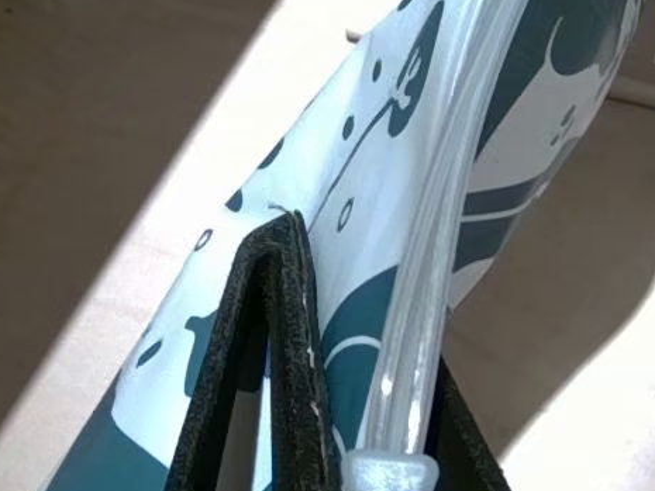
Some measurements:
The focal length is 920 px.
I'm checking: the point at (534,282) further than 40 centimeters from the camera?
A. Yes
B. No
B
How far back from the lens is the point at (144,58)?
A. 35.7 centimeters
B. 59.9 centimeters
A
Depth of the point at (286,279) from the viewer?
A. 11.5 centimeters
B. 5.6 centimeters
A
Measure the straight-line distance from the point at (0,318) to the point at (248,144).
A. 10.8 centimeters
B. 23.6 centimeters
A
Calculate the distance from the point at (144,58) to the point at (493,390).
A. 18.4 centimeters
B. 34.9 centimeters
A
Kindly provide the distance between the point at (534,282) and the point at (148,155).
A. 7.1 centimeters
B. 14.3 centimeters
B
From the camera's point of view, is the point at (148,155) more than 20 centimeters away?
A. Yes
B. No
A
Say which is nearer to the lens: the point at (493,390) or the point at (248,144).
A. the point at (493,390)
B. the point at (248,144)
A
